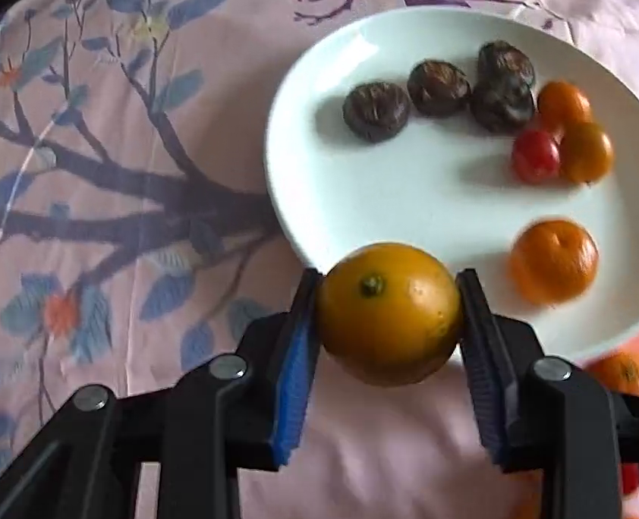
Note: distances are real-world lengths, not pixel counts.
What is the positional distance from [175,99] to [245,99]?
5.0cm

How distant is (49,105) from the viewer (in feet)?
0.958

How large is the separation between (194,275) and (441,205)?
13.7cm

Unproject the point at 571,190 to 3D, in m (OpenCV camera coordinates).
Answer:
(0.152, -0.037, 0.252)

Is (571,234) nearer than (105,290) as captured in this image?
Yes

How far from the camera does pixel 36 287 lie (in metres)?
0.231

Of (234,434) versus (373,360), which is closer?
(234,434)

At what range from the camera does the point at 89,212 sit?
0.829 feet

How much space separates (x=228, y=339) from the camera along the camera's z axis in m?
0.222

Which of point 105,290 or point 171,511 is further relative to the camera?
point 105,290

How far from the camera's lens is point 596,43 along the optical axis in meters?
0.318

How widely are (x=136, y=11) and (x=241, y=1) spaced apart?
0.094 meters

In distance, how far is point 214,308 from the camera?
9.02 inches

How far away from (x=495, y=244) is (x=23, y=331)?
264 mm

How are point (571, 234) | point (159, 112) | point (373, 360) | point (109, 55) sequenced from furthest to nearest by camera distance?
point (109, 55), point (159, 112), point (571, 234), point (373, 360)

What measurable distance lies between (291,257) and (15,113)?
0.812 feet

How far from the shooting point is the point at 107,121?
0.931 feet

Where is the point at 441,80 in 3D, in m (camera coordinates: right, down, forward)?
(0.074, -0.109, 0.262)

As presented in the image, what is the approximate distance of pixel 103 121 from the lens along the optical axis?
28.4cm

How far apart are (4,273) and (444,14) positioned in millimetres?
339

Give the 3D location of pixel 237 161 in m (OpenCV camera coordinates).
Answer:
(-0.048, -0.056, 0.266)

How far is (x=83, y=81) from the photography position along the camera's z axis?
0.991ft

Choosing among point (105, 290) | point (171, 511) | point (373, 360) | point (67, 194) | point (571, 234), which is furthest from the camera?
point (67, 194)
